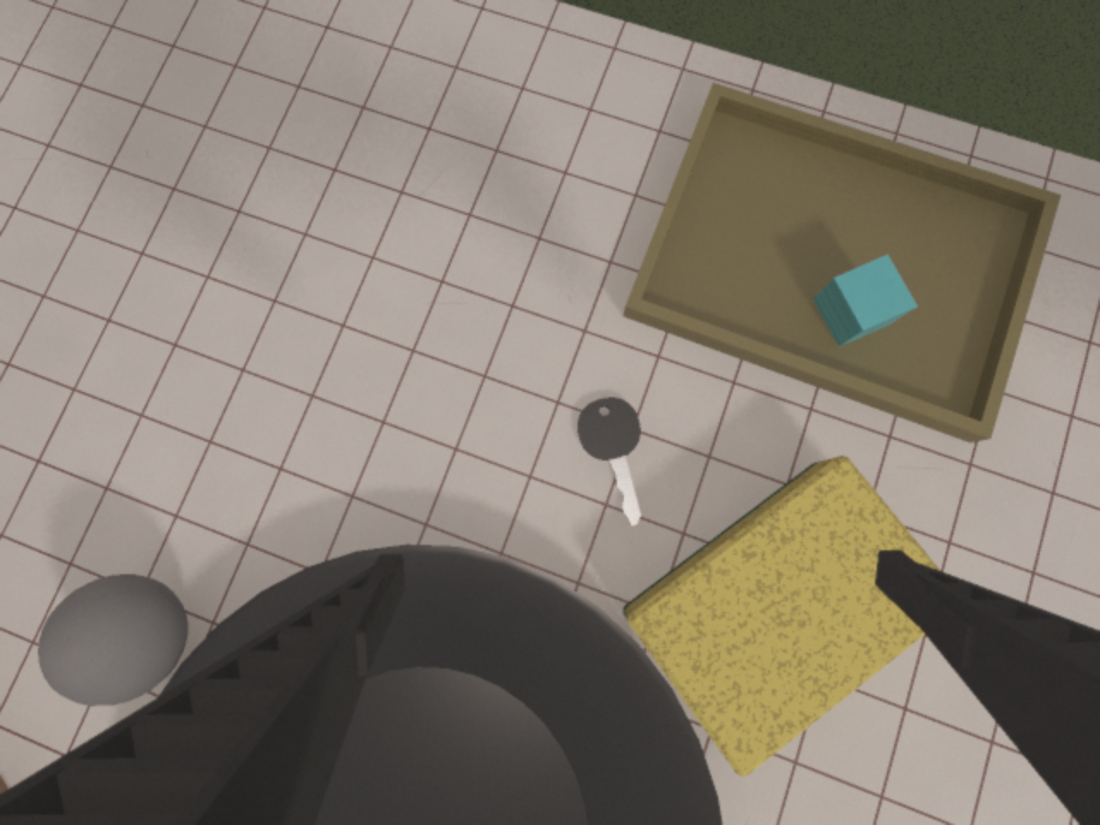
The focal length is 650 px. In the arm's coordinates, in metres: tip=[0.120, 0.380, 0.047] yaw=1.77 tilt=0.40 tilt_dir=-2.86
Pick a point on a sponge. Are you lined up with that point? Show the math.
Sponge: pixel (781, 612)
Where the gripper would land: (614, 553)
Offset right in the picture ≈ 0.052 m
Offset up in the picture ≈ -0.019 m
Picture right, in the arm's axes = (cos(yaw), sin(yaw)) = (cos(1.77), sin(1.77)) = (-0.198, 0.980)
Picture up, in the arm's axes = (-sin(yaw), cos(yaw)) = (-0.980, -0.198)
Move = offset right × picture right + offset up × picture up = 0.052 × (-0.198, 0.980) + (-0.019) × (-0.980, -0.198) = (0.008, 0.055) m
Goal = tip + move = (0.120, 0.380) + (0.008, 0.055) = (0.128, 0.435) m
Distance to move = √(0.008² + 0.055²) = 0.056 m
Lined up (within 0.02 m)? 0.056 ≥ 0.02, so no
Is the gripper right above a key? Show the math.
Key: pixel (612, 444)
Where the gripper would land: (614, 553)
Offset right in the picture ≈ 0.000 m
Offset up in the picture ≈ 0.041 m
Picture right, in the arm's axes = (cos(yaw), sin(yaw)) = (cos(1.77), sin(1.77)) = (-0.198, 0.980)
Picture up, in the arm's axes = (-sin(yaw), cos(yaw)) = (-0.980, -0.198)
Move = offset right × picture right + offset up × picture up = 0.000 × (-0.198, 0.980) + 0.041 × (-0.980, -0.198) = (-0.040, -0.008) m
Goal = tip + move = (0.120, 0.380) + (-0.040, -0.008) = (0.080, 0.372) m
Distance to move = √((-0.040)² + (-0.008)²) = 0.041 m
Lined up (within 0.02 m)? 0.041 ≥ 0.02, so no
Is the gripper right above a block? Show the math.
Block: pixel (863, 299)
Where the gripper would land: (614, 553)
Offset right in the picture ≈ 0.090 m
Offset up in the picture ≈ 0.088 m
Picture right, in the arm's axes = (cos(yaw), sin(yaw)) = (cos(1.77), sin(1.77)) = (-0.198, 0.980)
Picture up, in the arm's axes = (-sin(yaw), cos(yaw)) = (-0.980, -0.198)
Move = offset right × picture right + offset up × picture up = 0.090 × (-0.198, 0.980) + 0.088 × (-0.980, -0.198) = (-0.104, 0.071) m
Goal = tip + move = (0.120, 0.380) + (-0.104, 0.071) = (0.016, 0.451) m
Distance to move = √((-0.104)² + 0.071²) = 0.126 m
Lined up (within 0.02 m)? 0.126 ≥ 0.02, so no
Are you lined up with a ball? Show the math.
Ball: pixel (112, 640)
Where the gripper would land: (614, 553)
Offset right in the picture ≈ -0.162 m
Offset up in the picture ≈ -0.023 m
Picture right, in the arm's axes = (cos(yaw), sin(yaw)) = (cos(1.77), sin(1.77)) = (-0.198, 0.980)
Picture up, in the arm's axes = (-sin(yaw), cos(yaw)) = (-0.980, -0.198)
Move = offset right × picture right + offset up × picture up = -0.162 × (-0.198, 0.980) + (-0.023) × (-0.980, -0.198) = (0.055, -0.154) m
Goal = tip + move = (0.120, 0.380) + (0.055, -0.154) = (0.175, 0.226) m
Distance to move = √(0.055² + (-0.154)²) = 0.164 m
Lined up (within 0.02 m)? 0.164 ≥ 0.02, so no
